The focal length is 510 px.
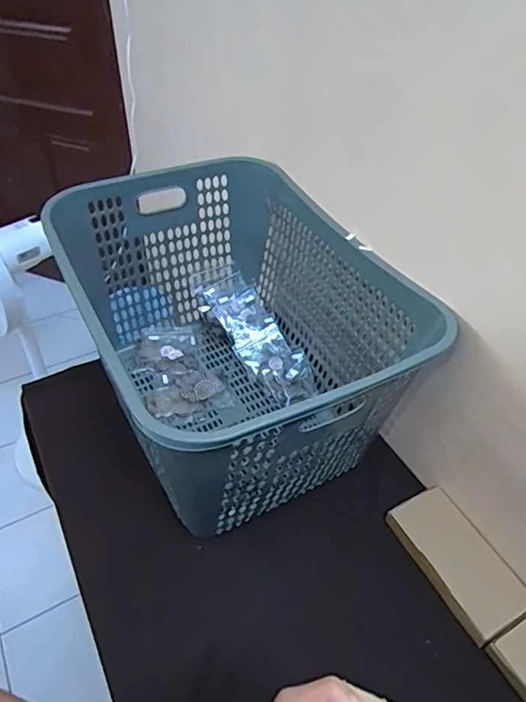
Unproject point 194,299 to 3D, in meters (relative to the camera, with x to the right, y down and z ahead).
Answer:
(-0.147, -0.110, 1.077)

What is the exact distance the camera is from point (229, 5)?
4.347 feet

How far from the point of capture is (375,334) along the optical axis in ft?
2.696

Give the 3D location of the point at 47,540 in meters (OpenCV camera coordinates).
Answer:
(-0.658, 0.576, 1.547)

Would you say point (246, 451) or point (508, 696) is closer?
point (246, 451)

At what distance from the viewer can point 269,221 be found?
3.362ft

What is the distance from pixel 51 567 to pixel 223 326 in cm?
98.4

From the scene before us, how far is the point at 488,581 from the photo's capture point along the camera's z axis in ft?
2.380

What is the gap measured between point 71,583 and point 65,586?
1.7 cm

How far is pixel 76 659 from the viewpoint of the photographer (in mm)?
1328

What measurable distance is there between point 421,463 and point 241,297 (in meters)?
0.473

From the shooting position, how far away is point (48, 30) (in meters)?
1.707

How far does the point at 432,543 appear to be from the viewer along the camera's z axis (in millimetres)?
768

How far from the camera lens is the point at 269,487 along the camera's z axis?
688 millimetres

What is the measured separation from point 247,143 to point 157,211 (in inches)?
35.48

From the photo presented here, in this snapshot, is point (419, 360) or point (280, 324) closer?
point (419, 360)

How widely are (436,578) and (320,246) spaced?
573 mm

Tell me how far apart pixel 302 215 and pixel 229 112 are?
2.802ft

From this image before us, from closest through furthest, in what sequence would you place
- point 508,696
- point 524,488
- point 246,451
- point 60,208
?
point 246,451 → point 508,696 → point 524,488 → point 60,208

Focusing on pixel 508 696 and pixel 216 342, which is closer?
pixel 508 696

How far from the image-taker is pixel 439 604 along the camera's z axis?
0.721 m

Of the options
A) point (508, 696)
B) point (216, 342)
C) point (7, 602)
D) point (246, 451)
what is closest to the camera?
point (246, 451)

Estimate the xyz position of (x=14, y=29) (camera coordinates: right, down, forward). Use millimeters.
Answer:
(-860, -1114, 1706)
